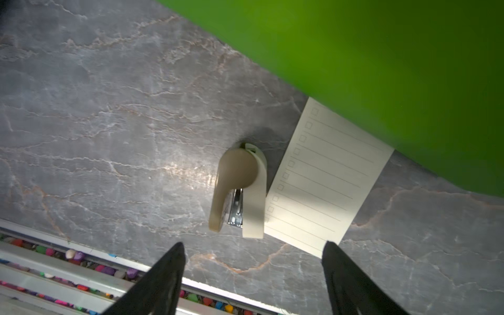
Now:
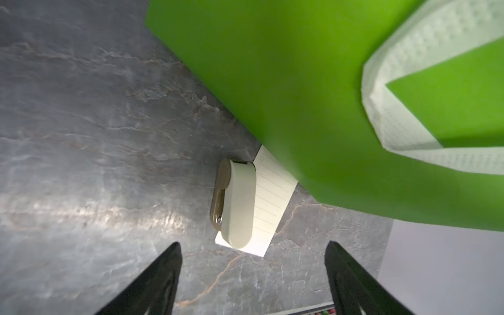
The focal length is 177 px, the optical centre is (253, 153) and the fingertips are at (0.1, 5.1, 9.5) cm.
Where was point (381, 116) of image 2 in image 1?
out of view
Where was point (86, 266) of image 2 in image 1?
[157, 210]
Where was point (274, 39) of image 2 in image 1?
out of view
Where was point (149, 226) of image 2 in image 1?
[194, 187]
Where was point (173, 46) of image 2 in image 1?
out of view
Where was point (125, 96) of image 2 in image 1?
[158, 62]
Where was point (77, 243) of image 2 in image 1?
[148, 191]
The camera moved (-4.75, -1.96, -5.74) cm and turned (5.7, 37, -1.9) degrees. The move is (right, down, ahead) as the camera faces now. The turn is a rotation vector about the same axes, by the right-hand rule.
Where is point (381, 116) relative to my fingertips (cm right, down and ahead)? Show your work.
Match in image 1: out of view, so can't triangulate
Depth ≈ 7.9 cm
Right of the camera = (x - centre x) · depth / focal length = (381 - 253) · 7.9 / 177 = 5.7 cm
Down from the camera = (y - centre y) · depth / focal length = (116 - 153) · 7.9 / 177 = -1.7 cm
From the fingertips = (right, down, depth) - fingertips = (5.7, -1.7, 7.9) - (0.1, 5.1, 9.5) = (5.6, -6.8, -1.6) cm
Between the fingers? no
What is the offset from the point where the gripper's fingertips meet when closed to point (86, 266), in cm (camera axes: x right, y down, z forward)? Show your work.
Match in image 1: (157, 210)
Lens distortion: small
Corrected for the turn = (157, 210) rotated by (-5.7, -37, 1.9) degrees = (-167, 303)
Shift in x = -167 - 86 = -253 px
Pixels from centre = -167 - 253 = -420 px
Depth = (focal length · move right - pixels from centre · move ahead) / shift = (177 · (-4.75) - (-420) · (-5.74)) / (-253) = (-840.75 - 2410.8) / (-253) = -3251.55 / (-253) = 12.9 cm
Right of the camera ≈ -12.2 cm
Down from the camera ≈ 7.7 cm
From the fingertips = (right, down, depth) - fingertips = (-12.2, 7.7, 12.9) - (0.1, 5.1, 9.5) = (-12.3, 2.6, 3.4) cm
Between the fingers? no
